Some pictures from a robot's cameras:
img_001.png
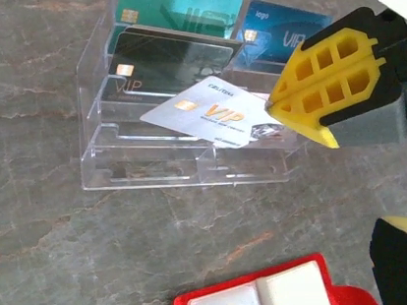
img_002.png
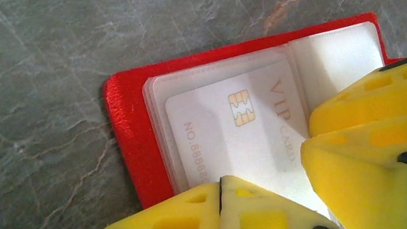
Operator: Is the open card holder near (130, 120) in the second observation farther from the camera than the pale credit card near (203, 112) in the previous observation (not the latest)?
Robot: no
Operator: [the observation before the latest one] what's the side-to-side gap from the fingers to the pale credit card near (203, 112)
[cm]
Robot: 1.4 cm to the right
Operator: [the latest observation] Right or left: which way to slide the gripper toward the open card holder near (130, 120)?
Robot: left
